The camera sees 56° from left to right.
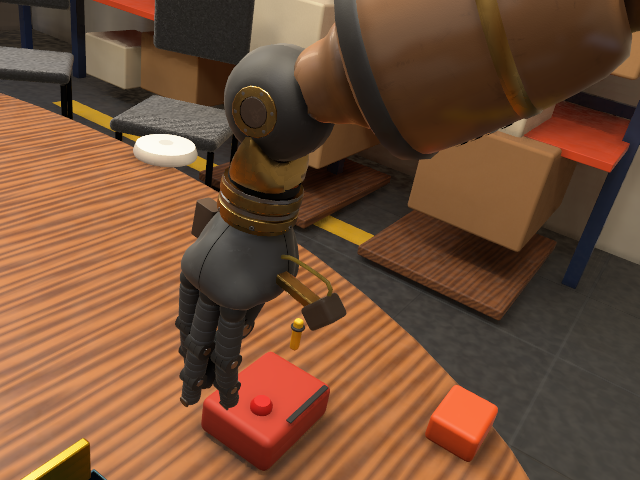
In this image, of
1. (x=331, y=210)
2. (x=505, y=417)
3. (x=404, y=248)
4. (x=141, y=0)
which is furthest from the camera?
(x=141, y=0)

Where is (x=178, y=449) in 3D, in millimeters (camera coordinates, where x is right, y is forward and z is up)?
(-174, 734, -257)

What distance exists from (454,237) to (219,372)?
103.05 inches

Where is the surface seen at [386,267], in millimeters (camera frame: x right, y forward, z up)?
(299, 2692, -124)

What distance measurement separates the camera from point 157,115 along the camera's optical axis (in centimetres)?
256.1

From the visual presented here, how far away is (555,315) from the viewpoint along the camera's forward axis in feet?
8.66

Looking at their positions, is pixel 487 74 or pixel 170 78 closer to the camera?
pixel 487 74

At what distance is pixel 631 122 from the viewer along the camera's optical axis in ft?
8.23

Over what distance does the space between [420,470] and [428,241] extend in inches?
85.66

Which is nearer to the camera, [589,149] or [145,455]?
[145,455]

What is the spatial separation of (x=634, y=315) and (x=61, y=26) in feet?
16.47

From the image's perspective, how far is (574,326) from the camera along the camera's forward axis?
258.6 centimetres

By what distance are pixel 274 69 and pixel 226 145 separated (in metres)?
3.48

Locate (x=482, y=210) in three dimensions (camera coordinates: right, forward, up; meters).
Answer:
(0.667, 2.454, 0.121)

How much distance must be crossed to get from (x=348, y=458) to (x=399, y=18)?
2.004ft

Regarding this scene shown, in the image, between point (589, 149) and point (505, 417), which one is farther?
point (589, 149)

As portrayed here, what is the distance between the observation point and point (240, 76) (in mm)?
371

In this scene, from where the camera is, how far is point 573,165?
9.072 feet

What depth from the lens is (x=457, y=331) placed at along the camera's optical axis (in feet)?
7.91

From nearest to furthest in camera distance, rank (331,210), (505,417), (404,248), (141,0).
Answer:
1. (505,417)
2. (404,248)
3. (331,210)
4. (141,0)

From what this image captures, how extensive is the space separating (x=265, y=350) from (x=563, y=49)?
721 mm

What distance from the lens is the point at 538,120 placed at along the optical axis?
2.51 meters

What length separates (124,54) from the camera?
12.588 feet
